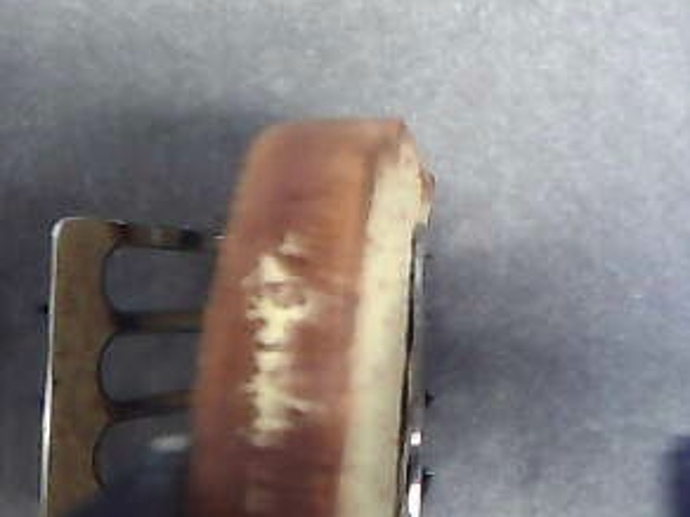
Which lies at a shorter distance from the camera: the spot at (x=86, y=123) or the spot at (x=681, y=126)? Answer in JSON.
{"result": "spot at (x=681, y=126)"}
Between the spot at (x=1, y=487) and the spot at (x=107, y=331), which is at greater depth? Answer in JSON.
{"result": "spot at (x=1, y=487)"}
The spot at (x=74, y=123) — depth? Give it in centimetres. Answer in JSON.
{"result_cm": 29.1}
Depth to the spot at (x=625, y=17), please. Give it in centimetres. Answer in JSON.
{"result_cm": 25.2}
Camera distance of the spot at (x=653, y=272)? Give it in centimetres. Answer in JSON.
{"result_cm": 24.9}
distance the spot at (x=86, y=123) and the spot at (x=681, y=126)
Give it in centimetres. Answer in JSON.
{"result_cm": 15.3}
